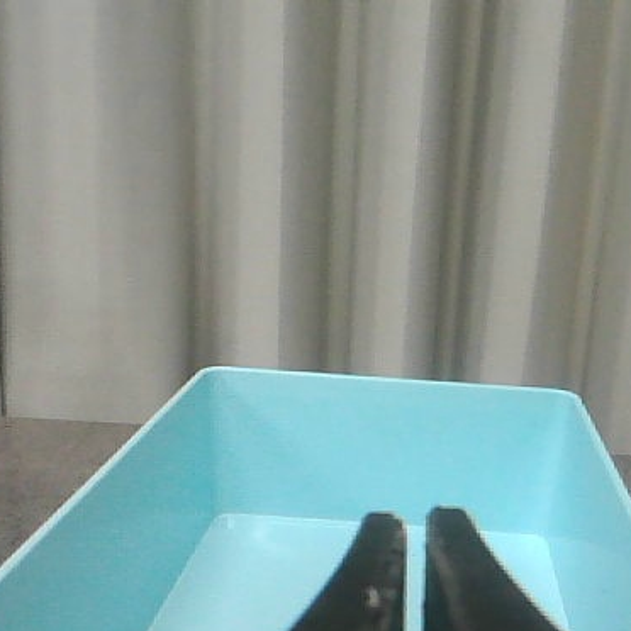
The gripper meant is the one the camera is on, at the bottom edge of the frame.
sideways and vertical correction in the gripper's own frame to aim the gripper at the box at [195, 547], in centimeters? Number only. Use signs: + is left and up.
[12.5, -20.2]
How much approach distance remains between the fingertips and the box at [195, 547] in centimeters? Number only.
33.9
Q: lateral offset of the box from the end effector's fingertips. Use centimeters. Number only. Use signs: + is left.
12.5
